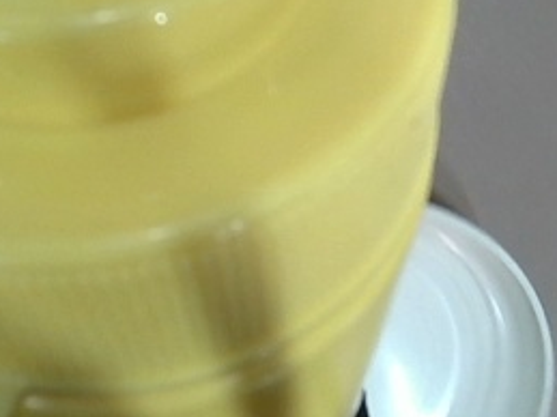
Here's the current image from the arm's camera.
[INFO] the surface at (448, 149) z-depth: 32 centimetres.
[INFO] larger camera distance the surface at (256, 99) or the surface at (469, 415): The surface at (469, 415).
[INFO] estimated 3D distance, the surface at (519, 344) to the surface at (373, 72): 30 centimetres.
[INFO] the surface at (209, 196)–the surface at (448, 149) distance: 26 centimetres.
